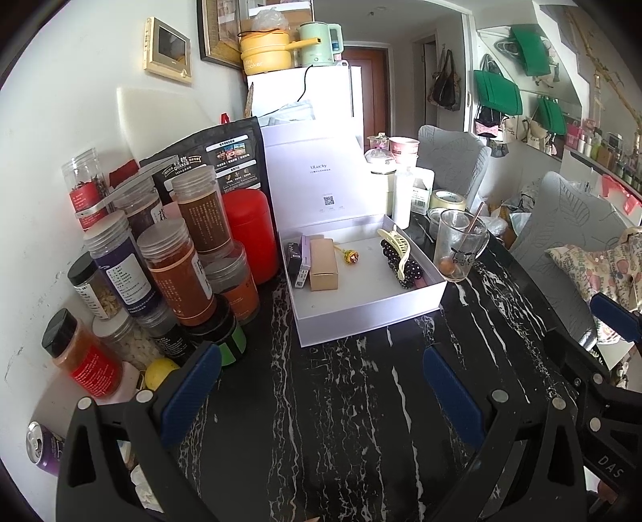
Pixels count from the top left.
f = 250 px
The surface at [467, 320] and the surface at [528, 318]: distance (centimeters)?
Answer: The direct distance between the surface at [467, 320] and the surface at [528, 318] works out to 13.6 centimeters.
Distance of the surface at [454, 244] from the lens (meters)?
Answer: The camera is separated from the surface at [454, 244] by 0.352 meters.
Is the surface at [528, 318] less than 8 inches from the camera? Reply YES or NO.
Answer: NO
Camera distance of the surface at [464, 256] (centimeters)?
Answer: Measured from the camera, the surface at [464, 256] is 35.5 centimeters away.
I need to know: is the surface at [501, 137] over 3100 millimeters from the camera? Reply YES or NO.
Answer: NO
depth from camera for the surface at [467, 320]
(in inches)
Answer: The z-distance from the camera to the surface at [467, 320] is 13.2 inches.
